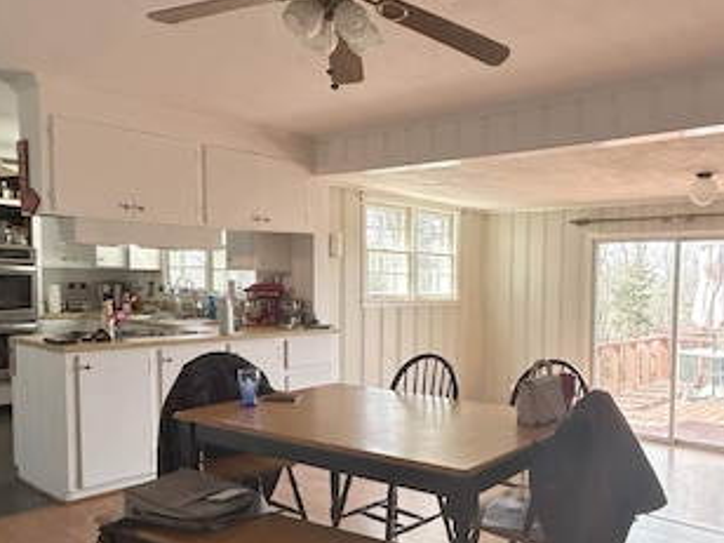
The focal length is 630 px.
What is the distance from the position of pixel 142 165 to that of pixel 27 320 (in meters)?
3.28

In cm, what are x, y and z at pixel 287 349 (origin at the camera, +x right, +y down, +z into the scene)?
(-47, 58, 480)

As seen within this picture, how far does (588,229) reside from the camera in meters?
5.63

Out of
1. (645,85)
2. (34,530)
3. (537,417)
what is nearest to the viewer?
(537,417)

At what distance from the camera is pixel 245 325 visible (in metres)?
5.10

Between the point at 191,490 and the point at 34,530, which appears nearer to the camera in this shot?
the point at 191,490

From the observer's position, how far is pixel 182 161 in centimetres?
446

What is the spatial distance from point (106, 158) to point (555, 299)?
3849 millimetres

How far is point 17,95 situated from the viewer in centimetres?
419

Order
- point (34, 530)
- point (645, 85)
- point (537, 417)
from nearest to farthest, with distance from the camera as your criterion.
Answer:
1. point (537, 417)
2. point (645, 85)
3. point (34, 530)

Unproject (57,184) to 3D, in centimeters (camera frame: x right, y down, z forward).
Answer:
(-157, -45, 402)

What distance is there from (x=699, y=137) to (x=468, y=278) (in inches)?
146

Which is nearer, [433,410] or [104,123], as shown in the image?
[433,410]

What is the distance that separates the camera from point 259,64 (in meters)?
3.37

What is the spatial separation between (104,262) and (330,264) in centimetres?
299

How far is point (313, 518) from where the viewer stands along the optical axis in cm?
353

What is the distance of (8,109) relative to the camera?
4.82m

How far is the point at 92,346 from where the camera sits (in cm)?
402

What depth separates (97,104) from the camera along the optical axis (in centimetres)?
414

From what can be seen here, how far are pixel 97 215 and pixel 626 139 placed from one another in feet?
9.98

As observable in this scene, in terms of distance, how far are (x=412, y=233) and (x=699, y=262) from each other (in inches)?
103

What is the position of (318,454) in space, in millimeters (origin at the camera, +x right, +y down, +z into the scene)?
(-129, 656, 2282)

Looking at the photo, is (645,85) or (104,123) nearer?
(645,85)
